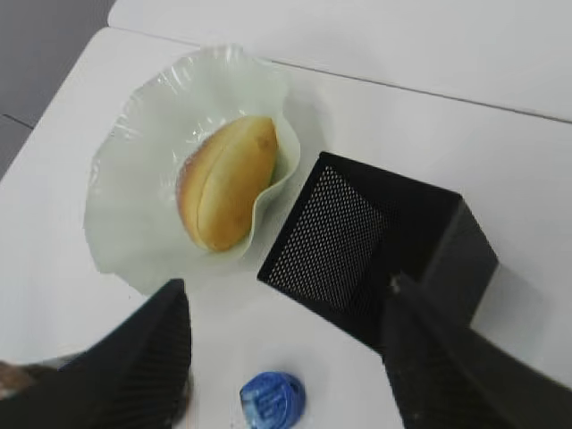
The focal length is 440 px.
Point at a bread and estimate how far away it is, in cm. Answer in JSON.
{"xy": [224, 183], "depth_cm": 30.3}
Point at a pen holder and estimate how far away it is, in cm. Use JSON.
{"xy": [357, 242], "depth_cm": 26.4}
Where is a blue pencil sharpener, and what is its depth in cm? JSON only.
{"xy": [273, 399], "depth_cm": 27.8}
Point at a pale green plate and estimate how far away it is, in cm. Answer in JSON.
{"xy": [135, 206], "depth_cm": 40.8}
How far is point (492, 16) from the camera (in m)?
0.312
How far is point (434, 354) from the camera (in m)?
0.085
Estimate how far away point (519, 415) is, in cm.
6.1
